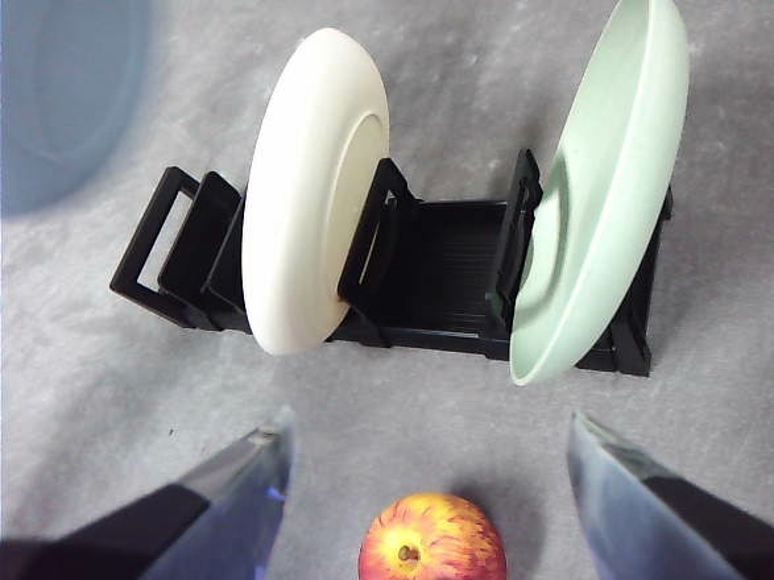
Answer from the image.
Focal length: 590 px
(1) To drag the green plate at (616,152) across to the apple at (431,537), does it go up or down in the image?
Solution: down
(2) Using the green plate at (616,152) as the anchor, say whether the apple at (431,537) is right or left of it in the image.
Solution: left
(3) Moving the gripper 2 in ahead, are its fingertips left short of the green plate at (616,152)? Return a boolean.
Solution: true
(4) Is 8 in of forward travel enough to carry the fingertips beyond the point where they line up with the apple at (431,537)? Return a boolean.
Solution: true
